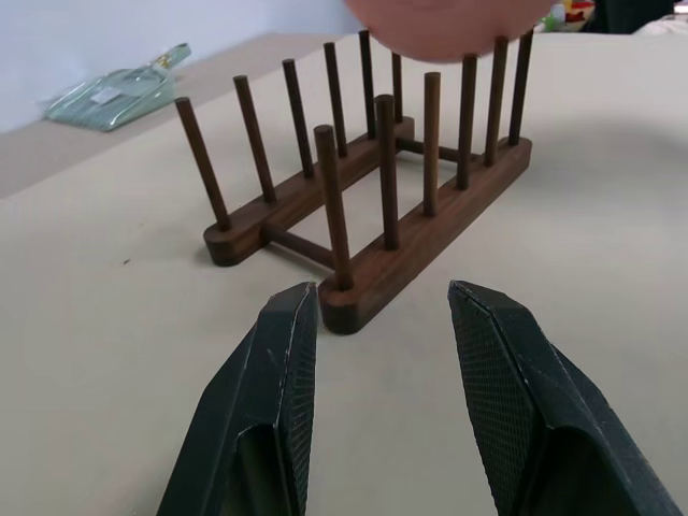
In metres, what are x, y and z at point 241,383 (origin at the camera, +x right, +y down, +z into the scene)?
(-0.016, 0.019, 0.068)

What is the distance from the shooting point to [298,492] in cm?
6.8

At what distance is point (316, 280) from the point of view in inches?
9.28

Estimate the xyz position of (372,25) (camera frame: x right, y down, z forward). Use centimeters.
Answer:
(1.8, -15.1, 27.1)

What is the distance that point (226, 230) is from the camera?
0.26 meters

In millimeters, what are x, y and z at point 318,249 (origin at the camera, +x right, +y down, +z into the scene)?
(-14, -6, 233)

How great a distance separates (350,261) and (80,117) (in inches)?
18.97

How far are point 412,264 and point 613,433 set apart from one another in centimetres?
16.8

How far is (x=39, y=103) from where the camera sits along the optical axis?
0.56 meters

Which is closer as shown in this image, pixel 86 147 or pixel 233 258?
pixel 233 258

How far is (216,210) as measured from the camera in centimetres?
25.1

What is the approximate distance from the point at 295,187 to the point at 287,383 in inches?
9.28

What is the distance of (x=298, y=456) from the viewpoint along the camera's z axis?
0.07 m

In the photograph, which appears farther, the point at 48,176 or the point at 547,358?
the point at 48,176

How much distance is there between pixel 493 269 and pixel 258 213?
144 mm

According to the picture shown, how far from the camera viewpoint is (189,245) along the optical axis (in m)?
0.28

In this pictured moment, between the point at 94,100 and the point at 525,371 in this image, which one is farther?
the point at 94,100

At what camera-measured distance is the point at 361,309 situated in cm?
20.1

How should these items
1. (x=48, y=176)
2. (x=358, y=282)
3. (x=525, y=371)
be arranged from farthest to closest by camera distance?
(x=48, y=176)
(x=358, y=282)
(x=525, y=371)

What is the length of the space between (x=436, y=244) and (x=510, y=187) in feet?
0.28

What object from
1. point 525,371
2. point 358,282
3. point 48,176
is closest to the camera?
point 525,371

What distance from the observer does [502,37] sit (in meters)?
0.25

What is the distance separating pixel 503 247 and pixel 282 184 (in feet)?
0.50
